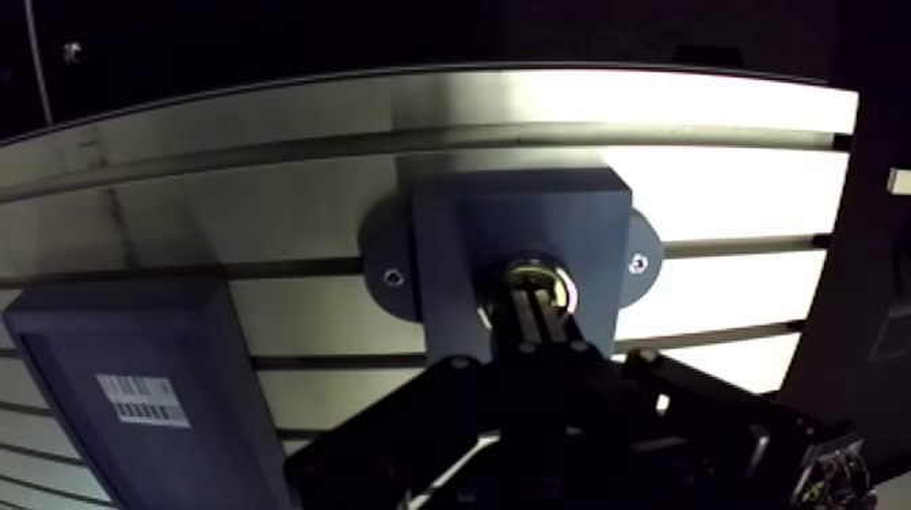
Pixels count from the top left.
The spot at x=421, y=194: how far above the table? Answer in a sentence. Its height is 23 millimetres.
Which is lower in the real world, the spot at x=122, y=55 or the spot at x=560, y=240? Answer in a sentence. It's the spot at x=122, y=55.
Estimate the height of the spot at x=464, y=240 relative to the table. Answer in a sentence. It's 26 millimetres up.
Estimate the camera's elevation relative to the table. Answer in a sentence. The camera is at 183 millimetres.
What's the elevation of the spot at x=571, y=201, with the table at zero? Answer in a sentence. It's 26 millimetres up.
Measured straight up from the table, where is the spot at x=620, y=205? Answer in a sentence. Its height is 25 millimetres.
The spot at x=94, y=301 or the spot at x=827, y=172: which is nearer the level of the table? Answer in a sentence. The spot at x=827, y=172 is lower.
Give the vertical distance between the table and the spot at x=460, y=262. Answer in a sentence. Its height is 26 millimetres.
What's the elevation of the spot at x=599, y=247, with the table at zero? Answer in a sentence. It's 26 millimetres up.
